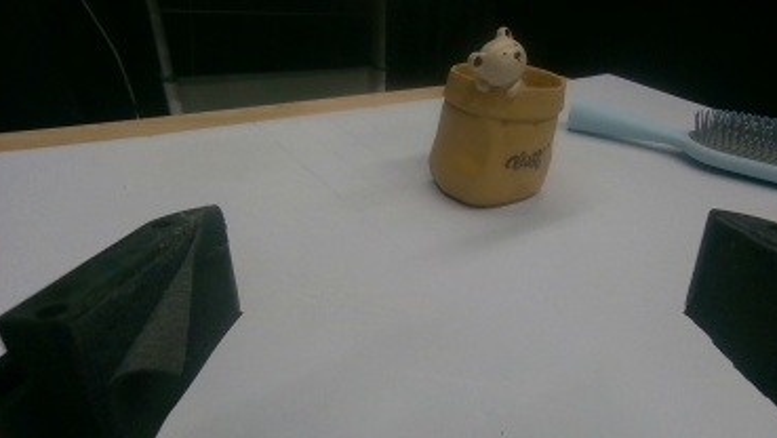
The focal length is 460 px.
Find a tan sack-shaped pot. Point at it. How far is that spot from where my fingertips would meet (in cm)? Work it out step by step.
Where the fingertips would meet: at (461, 233), depth ~ 10.8 cm
Tan sack-shaped pot: at (491, 152), depth ~ 28.1 cm
Forward = object depth - fingertip depth = 28.1 - 10.8 = 17.3 cm
Right of the fingertips ~ 2.6 cm
Down from the fingertips ~ -5.7 cm
Total distance = sqrt(forward**2 + right**2 + down**2) = sqrt(17.3**2 + 2.6**2 + (-5.7)**2) = 18.4 cm
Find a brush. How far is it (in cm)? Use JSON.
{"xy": [763, 148], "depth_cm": 39.2}
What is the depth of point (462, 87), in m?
0.272
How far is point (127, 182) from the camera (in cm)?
28.6
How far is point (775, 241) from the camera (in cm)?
7.2
